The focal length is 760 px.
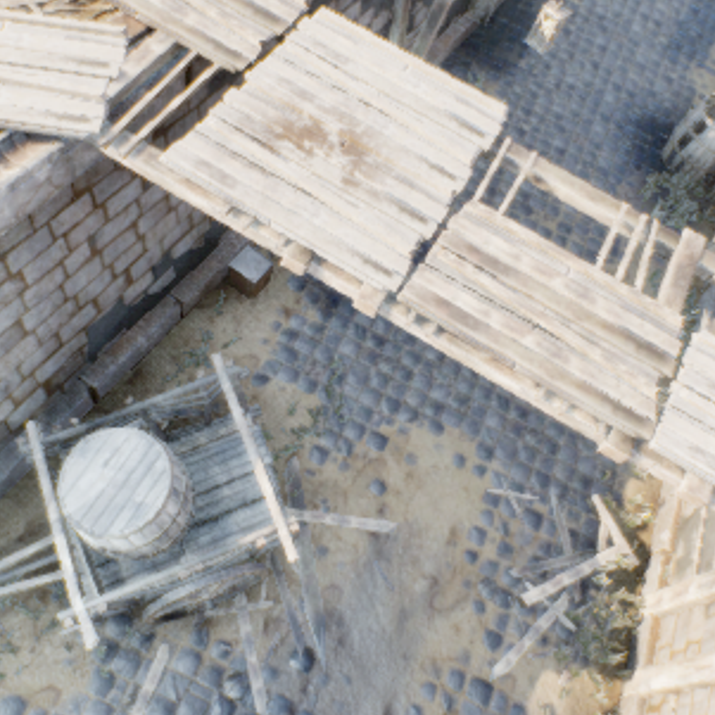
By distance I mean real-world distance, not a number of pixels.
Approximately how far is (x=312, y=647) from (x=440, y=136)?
16.7ft

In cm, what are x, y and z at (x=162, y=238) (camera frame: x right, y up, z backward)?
(-211, 129, -813)

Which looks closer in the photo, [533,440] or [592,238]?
[533,440]

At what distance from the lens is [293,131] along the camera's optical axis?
6.13 meters

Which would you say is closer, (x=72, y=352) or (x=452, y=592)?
(x=72, y=352)

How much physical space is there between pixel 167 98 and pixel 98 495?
3475 mm

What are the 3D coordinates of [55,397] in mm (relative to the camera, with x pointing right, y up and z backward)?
(-3151, -407, -7890)

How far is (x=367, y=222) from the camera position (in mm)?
5826

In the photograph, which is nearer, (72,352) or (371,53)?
(371,53)

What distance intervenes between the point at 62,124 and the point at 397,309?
290 cm

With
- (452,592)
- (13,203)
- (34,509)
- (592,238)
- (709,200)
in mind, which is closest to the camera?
(13,203)

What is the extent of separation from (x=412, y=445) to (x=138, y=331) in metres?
3.41

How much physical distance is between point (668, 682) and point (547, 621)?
1346mm

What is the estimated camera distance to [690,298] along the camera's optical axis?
1098cm

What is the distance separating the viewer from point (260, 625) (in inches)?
303

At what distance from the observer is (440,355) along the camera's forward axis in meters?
9.71

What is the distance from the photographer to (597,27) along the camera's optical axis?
44.8 ft

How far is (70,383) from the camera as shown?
798 cm

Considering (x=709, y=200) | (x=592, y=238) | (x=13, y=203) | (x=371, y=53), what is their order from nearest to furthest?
(x=13, y=203) < (x=371, y=53) < (x=592, y=238) < (x=709, y=200)

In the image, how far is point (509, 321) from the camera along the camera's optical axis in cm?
573

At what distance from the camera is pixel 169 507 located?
6.27 metres

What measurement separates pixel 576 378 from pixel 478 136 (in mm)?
2367

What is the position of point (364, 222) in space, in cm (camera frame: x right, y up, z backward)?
(5, 105, -582)
